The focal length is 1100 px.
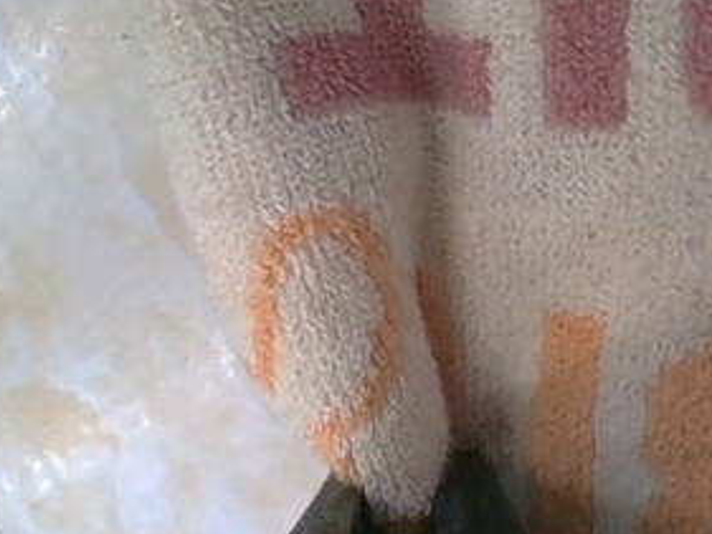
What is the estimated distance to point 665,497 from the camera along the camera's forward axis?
124mm

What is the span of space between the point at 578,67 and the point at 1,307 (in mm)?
116

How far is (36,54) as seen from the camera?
0.174 metres

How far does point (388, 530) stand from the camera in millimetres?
125

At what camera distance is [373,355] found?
124 mm

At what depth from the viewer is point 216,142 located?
0.406 feet

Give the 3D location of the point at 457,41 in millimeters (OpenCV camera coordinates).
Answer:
(12, -25, 123)

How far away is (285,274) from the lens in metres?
0.124

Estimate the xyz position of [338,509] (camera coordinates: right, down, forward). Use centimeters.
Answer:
(-0.2, 2.6, 11.7)

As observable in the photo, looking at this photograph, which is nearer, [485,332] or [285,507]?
[485,332]

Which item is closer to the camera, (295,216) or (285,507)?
(295,216)

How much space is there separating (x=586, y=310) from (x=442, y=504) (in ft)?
0.091

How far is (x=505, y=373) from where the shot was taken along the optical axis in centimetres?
13.3

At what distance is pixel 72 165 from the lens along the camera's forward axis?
0.176 m

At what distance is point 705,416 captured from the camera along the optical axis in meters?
0.119

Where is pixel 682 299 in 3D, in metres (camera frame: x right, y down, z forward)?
(0.036, 0.004, 0.118)

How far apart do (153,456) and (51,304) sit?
30 millimetres

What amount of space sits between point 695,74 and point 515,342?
0.126 feet

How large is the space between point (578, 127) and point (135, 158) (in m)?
0.076

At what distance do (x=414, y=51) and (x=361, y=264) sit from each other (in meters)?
0.025
